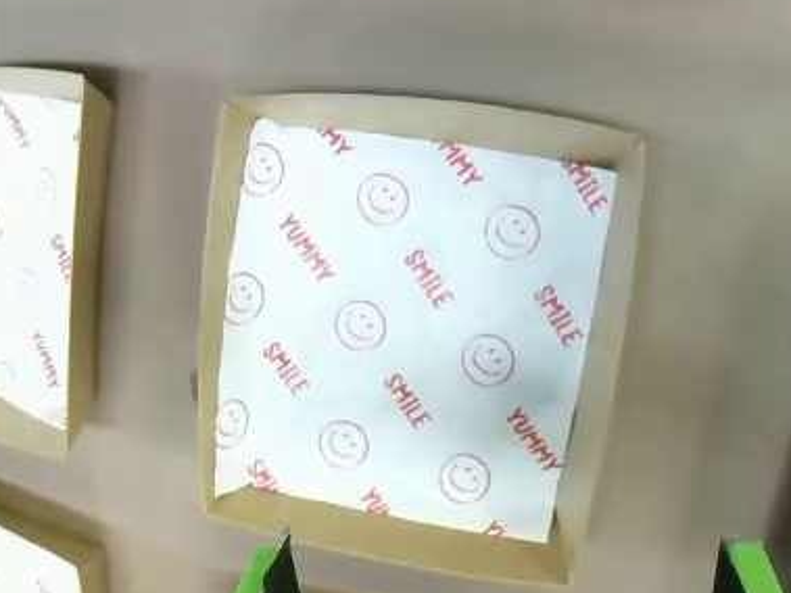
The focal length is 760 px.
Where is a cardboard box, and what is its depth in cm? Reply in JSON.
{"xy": [330, 527], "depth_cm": 27.1}
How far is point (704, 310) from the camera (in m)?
0.243
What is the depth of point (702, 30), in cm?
22.4
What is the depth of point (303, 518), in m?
0.272
